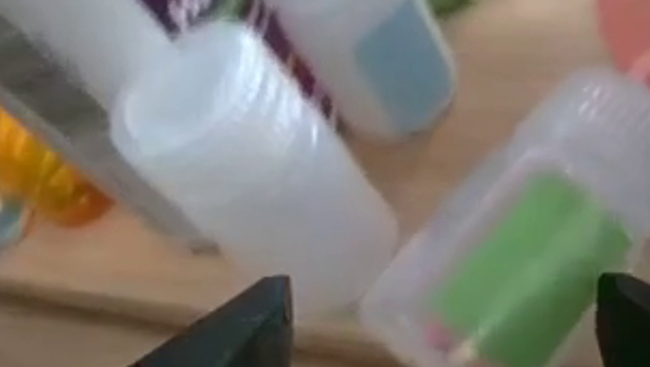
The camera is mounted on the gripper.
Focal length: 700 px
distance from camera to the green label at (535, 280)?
0.107 meters
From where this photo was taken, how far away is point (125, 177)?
0.161 meters
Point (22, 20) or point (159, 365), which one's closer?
point (159, 365)
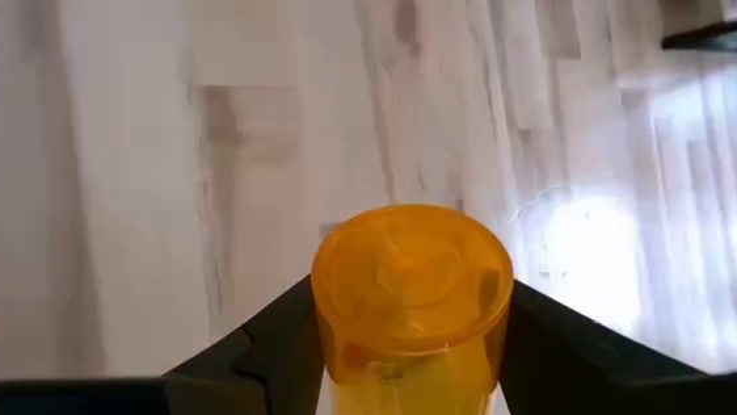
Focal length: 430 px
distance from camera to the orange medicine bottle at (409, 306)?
0.078 meters
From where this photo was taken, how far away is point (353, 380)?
0.083 meters
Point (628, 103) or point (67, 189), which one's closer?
point (67, 189)
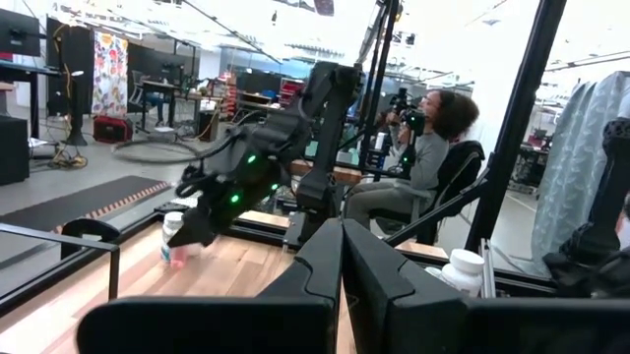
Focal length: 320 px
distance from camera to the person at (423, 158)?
1.736 meters
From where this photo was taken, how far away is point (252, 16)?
4.642 meters
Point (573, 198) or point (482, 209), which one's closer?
point (482, 209)
